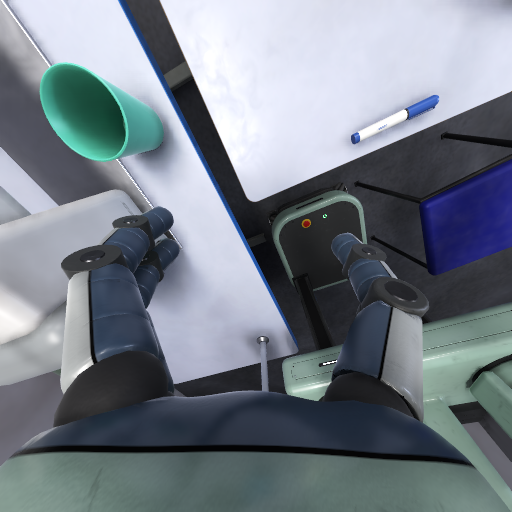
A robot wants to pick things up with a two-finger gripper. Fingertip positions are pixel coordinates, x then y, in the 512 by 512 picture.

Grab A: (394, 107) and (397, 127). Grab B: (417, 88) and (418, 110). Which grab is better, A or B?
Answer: A

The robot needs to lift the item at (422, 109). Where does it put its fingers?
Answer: [[389, 107], [390, 132]]

